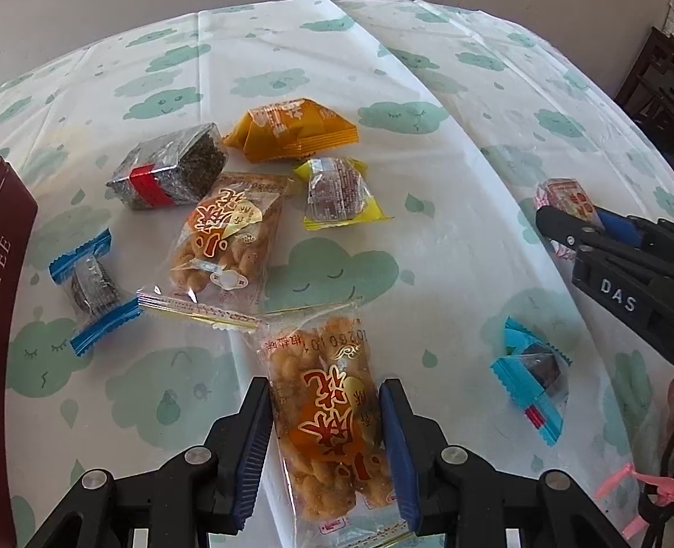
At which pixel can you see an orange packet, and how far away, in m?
(292, 127), 0.183 m

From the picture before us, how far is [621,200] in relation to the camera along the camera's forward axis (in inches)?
9.28

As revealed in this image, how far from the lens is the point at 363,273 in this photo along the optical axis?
6.81 inches

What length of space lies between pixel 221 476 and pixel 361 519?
5.4 centimetres

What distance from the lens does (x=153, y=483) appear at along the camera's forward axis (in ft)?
0.214

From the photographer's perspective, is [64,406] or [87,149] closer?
[64,406]

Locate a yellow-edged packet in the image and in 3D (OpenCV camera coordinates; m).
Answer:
[339, 190], at (0.001, -0.041, 0.172)

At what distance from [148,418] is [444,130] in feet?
0.847

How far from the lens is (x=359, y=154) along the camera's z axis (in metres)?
0.219

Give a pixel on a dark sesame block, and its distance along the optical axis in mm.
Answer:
[168,173], 152 mm

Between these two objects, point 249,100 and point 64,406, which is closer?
point 64,406

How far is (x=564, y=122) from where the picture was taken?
288 millimetres

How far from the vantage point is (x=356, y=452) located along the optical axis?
0.100 meters

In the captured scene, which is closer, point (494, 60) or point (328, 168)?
point (328, 168)

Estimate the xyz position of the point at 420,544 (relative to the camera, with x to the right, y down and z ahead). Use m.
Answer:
(0.035, 0.107, 0.110)

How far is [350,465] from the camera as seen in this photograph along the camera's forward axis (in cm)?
9.8

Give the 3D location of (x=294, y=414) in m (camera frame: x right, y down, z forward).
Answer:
(-0.013, 0.044, 0.105)

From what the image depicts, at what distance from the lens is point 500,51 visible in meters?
0.370

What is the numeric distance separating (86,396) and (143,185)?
4.29 inches

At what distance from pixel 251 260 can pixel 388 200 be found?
0.298 ft

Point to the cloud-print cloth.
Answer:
(445, 182)
